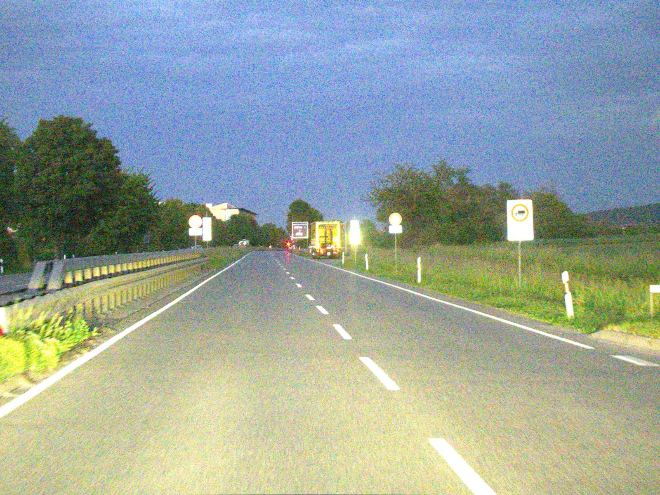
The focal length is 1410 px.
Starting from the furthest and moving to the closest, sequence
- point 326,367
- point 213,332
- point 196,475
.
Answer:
point 213,332, point 326,367, point 196,475

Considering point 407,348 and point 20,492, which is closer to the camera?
point 20,492

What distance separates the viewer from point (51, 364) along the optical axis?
15.4 metres

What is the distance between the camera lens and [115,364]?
16606 millimetres

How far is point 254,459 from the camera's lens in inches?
380

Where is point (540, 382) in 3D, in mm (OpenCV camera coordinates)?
(2259, 1443, 15253)

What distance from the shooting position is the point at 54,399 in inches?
508

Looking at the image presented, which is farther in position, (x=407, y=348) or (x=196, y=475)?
(x=407, y=348)

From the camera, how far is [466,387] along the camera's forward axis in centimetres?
1474

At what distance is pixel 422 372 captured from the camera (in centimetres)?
1615

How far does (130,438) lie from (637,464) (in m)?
3.70

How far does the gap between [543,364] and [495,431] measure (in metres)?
6.52

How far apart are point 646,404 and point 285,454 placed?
15.7 ft

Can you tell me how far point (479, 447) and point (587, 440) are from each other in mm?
1025

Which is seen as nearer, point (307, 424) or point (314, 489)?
point (314, 489)

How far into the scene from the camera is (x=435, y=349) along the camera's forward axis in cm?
1977

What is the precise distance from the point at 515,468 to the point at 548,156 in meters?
35.2

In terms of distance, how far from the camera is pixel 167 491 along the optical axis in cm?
829

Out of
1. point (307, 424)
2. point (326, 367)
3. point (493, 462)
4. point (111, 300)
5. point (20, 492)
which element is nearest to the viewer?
point (20, 492)

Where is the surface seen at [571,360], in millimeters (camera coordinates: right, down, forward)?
(3129, 1447, 18343)

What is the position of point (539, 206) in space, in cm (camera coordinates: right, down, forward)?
(656, -127, 4438)

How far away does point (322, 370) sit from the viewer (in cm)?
1626

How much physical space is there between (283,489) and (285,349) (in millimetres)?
10779
